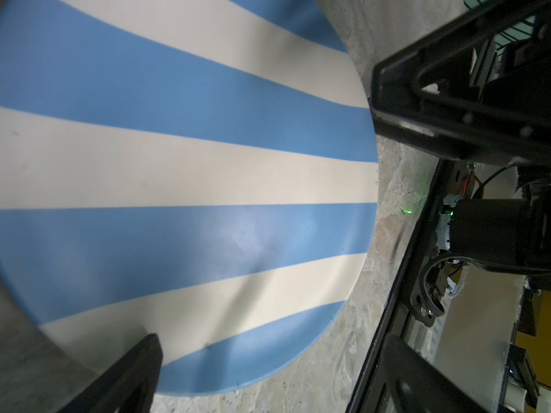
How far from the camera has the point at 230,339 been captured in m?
0.124

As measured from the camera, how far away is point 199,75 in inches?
4.32

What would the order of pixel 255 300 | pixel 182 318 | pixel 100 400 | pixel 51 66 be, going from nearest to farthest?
pixel 100 400
pixel 51 66
pixel 182 318
pixel 255 300

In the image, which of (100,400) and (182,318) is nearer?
(100,400)

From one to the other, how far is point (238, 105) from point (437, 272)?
23.9 centimetres

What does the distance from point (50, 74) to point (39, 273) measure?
0.066 meters

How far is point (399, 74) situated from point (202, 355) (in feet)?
0.471

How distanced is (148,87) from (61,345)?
0.100m

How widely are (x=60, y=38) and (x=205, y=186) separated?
0.070 metres

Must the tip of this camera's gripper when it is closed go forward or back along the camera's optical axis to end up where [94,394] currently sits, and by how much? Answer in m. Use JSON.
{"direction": "back", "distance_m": 0.031}

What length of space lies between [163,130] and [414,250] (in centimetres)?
24.3

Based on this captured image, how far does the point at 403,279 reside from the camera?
226mm

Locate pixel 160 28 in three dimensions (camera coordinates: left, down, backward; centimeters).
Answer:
(4.9, -7.1, -10.0)

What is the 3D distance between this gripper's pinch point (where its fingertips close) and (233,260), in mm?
45

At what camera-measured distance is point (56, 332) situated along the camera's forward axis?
0.273ft

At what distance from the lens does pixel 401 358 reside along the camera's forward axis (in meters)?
0.081

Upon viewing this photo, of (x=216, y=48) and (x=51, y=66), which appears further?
(x=216, y=48)

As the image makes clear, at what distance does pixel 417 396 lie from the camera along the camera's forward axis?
0.238 feet

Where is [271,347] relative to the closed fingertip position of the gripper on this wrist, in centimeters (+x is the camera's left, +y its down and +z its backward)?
(0.0, 2.7, -4.7)

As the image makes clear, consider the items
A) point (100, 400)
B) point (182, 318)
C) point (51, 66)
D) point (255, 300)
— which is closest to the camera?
point (100, 400)

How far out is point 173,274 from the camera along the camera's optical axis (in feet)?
0.349

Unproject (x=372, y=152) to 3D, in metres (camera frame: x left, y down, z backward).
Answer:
(-0.078, -0.041, -0.192)

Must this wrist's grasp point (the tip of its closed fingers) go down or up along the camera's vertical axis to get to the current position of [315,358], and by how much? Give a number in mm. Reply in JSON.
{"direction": "down", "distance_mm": 47}

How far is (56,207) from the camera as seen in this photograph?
83 mm

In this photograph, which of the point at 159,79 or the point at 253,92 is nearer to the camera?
the point at 159,79

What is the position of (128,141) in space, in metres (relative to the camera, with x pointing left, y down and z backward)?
(0.061, -0.025, -0.095)

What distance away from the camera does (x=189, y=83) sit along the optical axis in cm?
10.7
